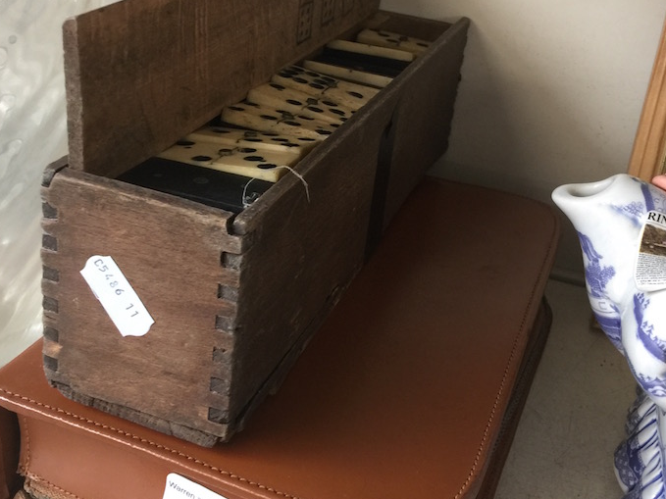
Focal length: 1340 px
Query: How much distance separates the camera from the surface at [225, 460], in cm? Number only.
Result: 38.2
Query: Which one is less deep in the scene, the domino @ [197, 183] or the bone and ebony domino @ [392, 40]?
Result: domino
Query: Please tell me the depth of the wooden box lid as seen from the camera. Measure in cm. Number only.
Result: 42.1
